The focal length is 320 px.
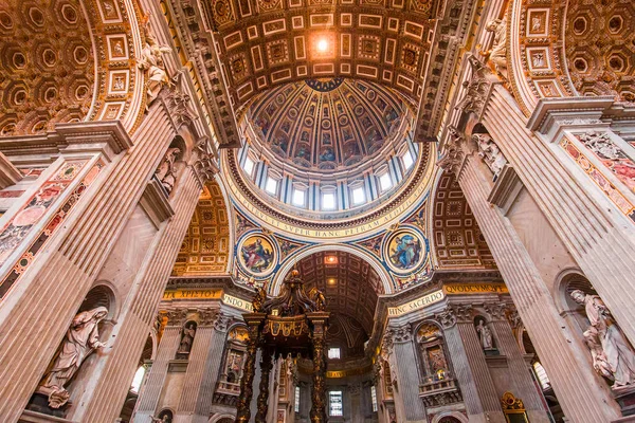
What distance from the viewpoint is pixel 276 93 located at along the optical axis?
83.1 feet

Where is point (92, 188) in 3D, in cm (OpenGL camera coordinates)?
(-392, 40, -552)

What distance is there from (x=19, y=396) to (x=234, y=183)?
15.8 meters

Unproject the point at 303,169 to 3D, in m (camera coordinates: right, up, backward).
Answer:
(-1.19, 3.48, -26.39)

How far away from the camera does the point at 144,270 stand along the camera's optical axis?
6871 millimetres

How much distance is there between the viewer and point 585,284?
220 inches

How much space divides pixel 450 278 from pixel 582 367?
11.9 metres

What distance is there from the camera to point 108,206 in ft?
18.8

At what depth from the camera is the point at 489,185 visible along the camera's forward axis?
8.30 metres

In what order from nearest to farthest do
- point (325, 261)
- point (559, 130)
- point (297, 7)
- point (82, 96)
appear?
point (559, 130) → point (82, 96) → point (297, 7) → point (325, 261)

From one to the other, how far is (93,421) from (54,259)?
8.91ft

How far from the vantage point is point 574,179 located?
5.35 m

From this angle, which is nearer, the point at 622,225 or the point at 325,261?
the point at 622,225

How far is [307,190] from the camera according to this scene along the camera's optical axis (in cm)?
2550

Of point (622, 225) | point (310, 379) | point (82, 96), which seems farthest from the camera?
point (310, 379)

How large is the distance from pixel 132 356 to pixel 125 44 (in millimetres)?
6803

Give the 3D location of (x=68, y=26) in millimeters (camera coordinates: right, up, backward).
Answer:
(-5761, 4269, -7320)

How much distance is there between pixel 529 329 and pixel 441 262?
11.6m

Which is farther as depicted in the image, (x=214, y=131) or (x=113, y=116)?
(x=214, y=131)

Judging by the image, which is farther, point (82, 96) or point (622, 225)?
point (82, 96)

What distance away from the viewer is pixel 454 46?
9.12 metres

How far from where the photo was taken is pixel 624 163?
5.21m

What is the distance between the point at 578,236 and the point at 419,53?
8053 millimetres
